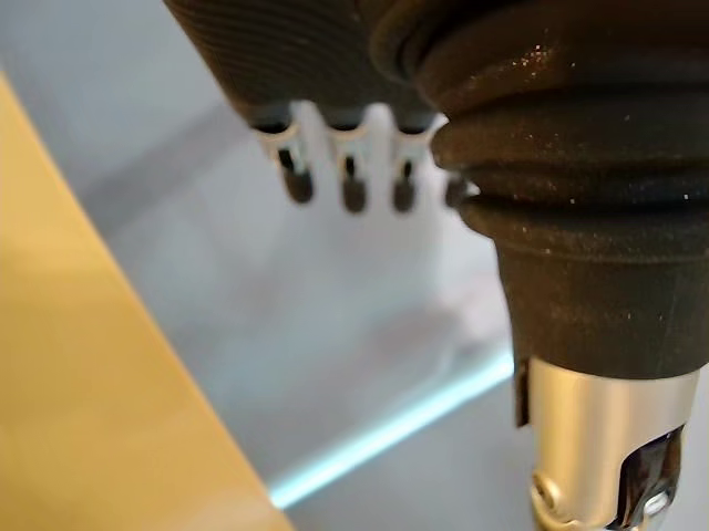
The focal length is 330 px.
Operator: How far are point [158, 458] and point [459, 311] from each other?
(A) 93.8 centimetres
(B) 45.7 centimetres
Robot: (B) 45.7 centimetres
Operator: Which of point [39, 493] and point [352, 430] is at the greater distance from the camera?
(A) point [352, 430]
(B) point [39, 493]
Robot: (A) point [352, 430]
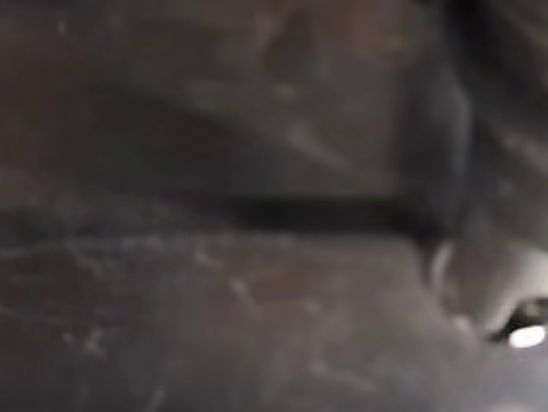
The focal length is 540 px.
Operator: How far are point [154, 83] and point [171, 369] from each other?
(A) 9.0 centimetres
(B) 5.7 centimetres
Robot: (B) 5.7 centimetres
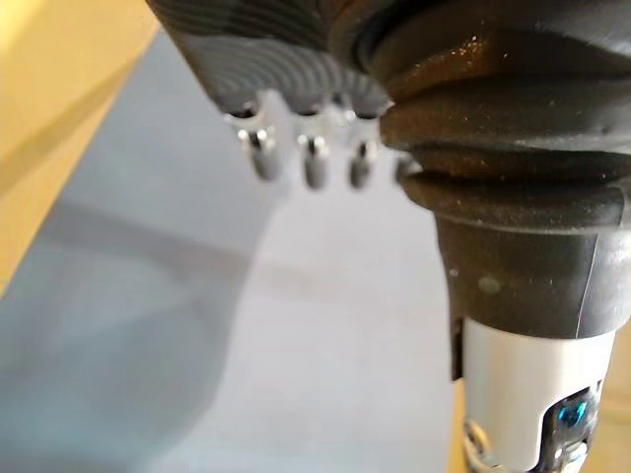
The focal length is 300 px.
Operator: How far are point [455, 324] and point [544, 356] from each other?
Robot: 1.9 centimetres.
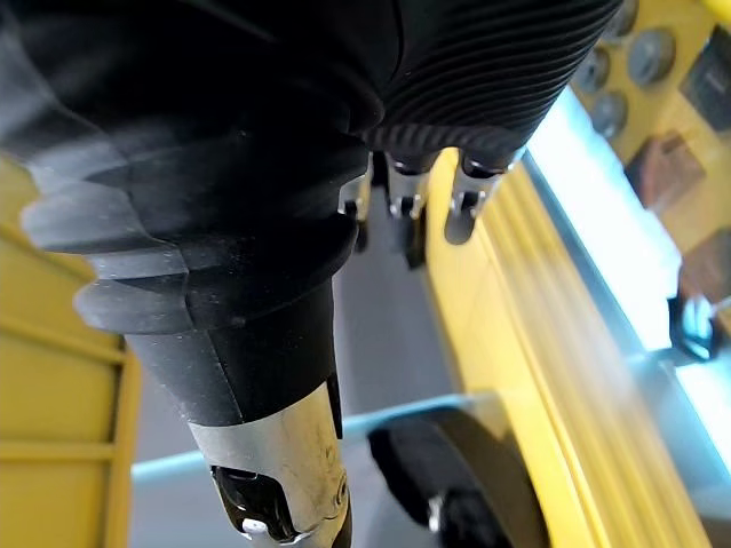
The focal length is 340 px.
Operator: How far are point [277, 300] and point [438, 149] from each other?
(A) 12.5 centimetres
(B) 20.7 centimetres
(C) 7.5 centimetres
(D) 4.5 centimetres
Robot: (C) 7.5 centimetres
